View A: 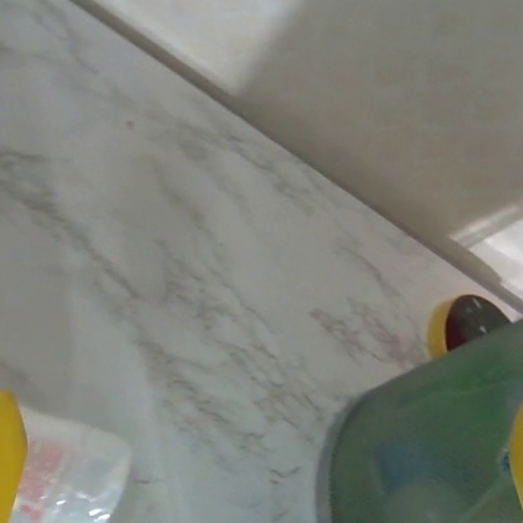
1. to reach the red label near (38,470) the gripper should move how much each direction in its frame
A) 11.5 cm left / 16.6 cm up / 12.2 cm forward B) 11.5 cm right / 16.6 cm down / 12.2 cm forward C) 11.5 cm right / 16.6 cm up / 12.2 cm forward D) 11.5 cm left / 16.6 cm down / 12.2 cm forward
D
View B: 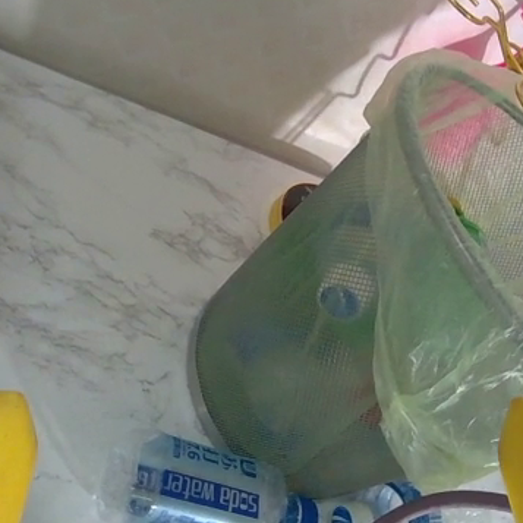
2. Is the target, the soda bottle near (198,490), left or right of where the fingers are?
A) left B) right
A
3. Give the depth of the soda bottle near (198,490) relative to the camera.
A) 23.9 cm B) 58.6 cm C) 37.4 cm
C
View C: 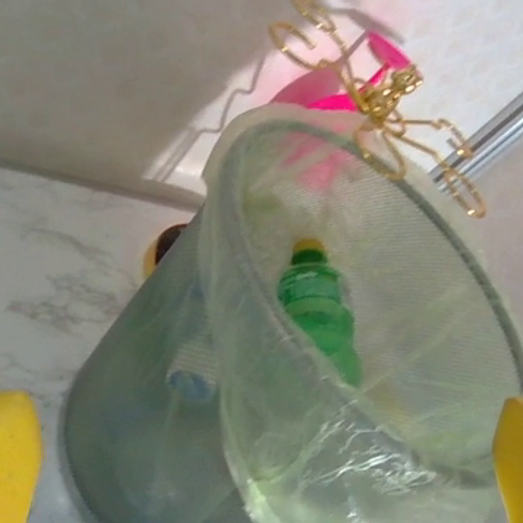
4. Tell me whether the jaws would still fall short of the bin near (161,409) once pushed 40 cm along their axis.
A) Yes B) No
B
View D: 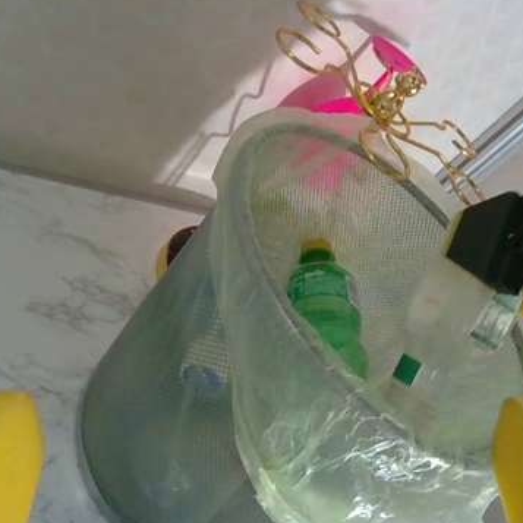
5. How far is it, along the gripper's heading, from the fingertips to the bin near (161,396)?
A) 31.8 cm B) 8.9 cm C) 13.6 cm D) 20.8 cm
D
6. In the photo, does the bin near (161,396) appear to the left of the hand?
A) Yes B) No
A
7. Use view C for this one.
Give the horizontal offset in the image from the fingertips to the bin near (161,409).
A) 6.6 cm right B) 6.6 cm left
B
